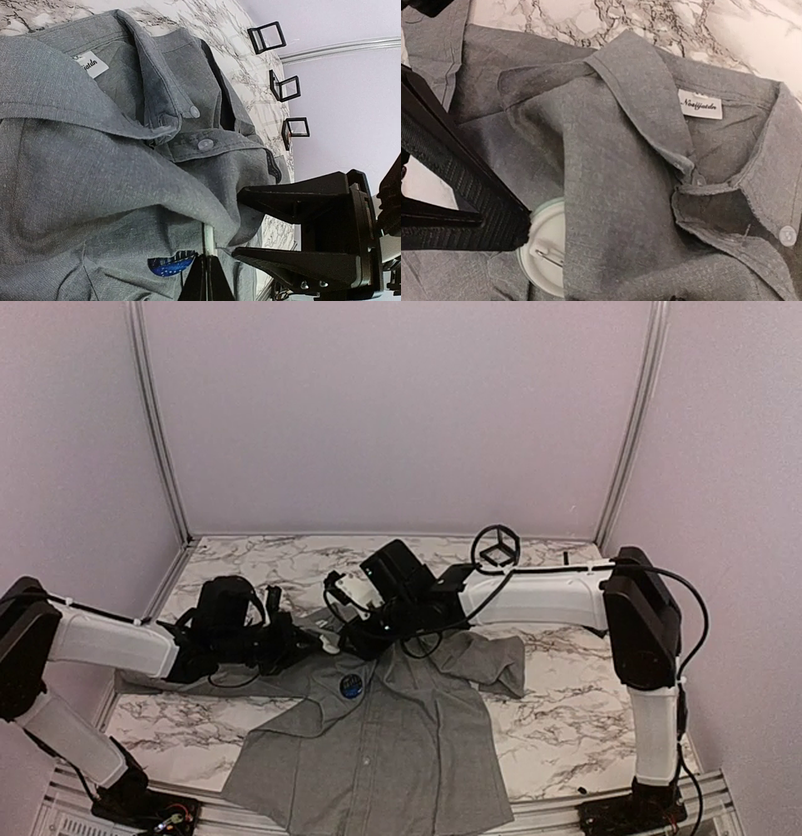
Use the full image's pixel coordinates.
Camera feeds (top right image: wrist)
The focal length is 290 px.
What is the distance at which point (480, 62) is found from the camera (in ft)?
0.807

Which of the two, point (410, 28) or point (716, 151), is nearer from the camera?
point (716, 151)

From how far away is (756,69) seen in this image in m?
0.211

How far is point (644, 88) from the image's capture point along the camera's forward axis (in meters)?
0.170

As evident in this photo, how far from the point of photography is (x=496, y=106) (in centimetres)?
22.4

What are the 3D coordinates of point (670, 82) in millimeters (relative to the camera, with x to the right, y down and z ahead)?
(43, -43, 175)

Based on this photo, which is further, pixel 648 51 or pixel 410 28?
pixel 410 28

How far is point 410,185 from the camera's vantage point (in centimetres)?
22.9

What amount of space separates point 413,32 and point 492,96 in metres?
0.211

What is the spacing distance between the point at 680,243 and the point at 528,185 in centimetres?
11.4

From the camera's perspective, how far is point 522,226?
96mm

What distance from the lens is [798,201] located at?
0.483 feet

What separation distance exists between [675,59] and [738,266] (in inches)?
6.37

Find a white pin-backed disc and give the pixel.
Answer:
(541, 260)

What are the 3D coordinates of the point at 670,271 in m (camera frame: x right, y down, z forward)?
(0.030, 0.052, 0.117)

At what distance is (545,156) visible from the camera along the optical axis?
7.36 inches

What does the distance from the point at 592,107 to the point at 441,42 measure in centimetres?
23.4
